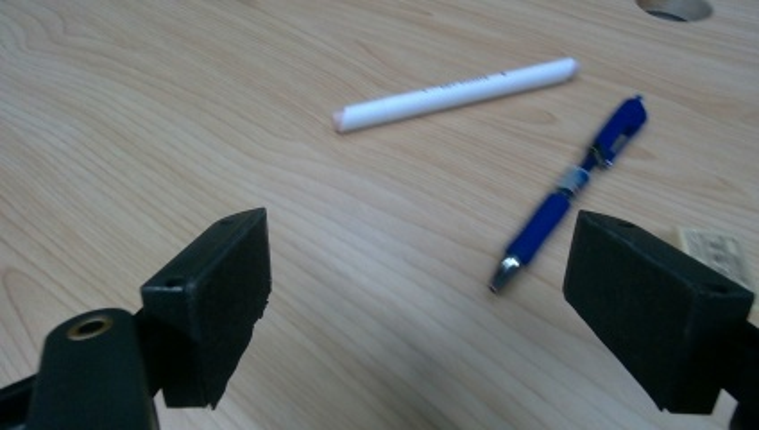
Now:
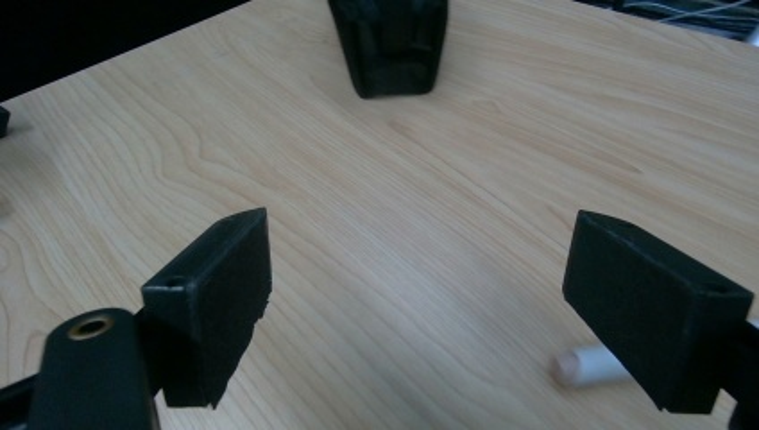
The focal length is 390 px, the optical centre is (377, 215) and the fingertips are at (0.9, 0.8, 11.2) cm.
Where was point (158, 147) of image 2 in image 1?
[21, 29]
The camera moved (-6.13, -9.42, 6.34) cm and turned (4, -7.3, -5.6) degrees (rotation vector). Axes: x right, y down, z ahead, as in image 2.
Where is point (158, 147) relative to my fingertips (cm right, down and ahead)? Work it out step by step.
Same point in image 1: (21, 29)
Lens distortion: small
Without the rotation = (21, 29) rotated by (-4, 7.3, 5.6) degrees = (127, 50)
Parallax in y = 50 - 147 = -97 px
Pixels from centre = 50 - 215 = -165 px
Depth = (focal length * move down - pixels from centre * move ahead) / parallax = (390 * (-9.42) - (-165) * 6.34) / (-97) = (-3673.8 - (-1046.1)) / (-97) = -2627.7 / (-97) = 27.1 cm
Right of the camera ≈ -15.4 cm
Down from the camera ≈ -4.8 cm
From the fingertips = (right, down, depth) - fingertips = (-15.4, -4.8, 27.1) - (0.9, 0.8, 11.2) = (-16.3, -5.6, 15.9) cm
If I closed now, would that point be between the fingertips? no
